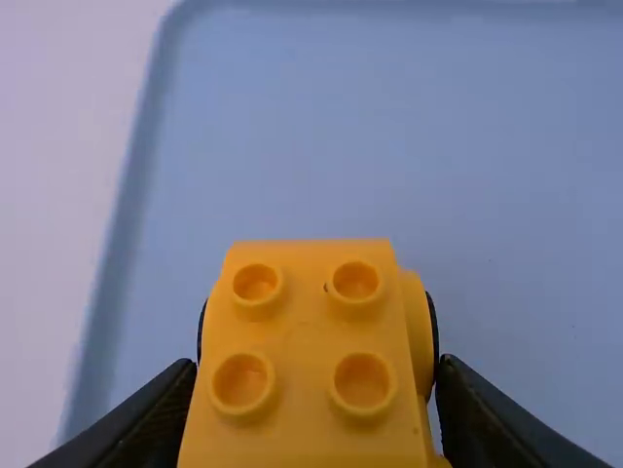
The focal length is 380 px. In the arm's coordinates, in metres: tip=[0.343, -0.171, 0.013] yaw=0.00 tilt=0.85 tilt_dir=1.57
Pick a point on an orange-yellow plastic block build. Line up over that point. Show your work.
Orange-yellow plastic block build: pixel (304, 327)
Going straight down, the gripper lands at: (315, 378)
Error right in the image ≈ -0.002 m
Error up in the image ≈ 0.008 m
Image right, in the arm's axes = (cos(yaw), sin(yaw)) = (cos(0.00), sin(0.00)) = (1.000, 0.000)
Image up, in the arm's axes = (-sin(yaw), cos(yaw)) = (0.000, 1.000)
Move = error right × image right + error up × image up = -0.002 × (1.000, 0.000) + 0.008 × (0.000, 1.000) = (-0.002, 0.008) m
Goal = tip + move = (0.343, -0.171) + (-0.002, 0.008) = (0.341, -0.163) m
Length of the move = √((-0.002)² + 0.008²) = 0.008 m
Lined up before the move (within 0.02 m)? 0.008 < 0.02, so yes
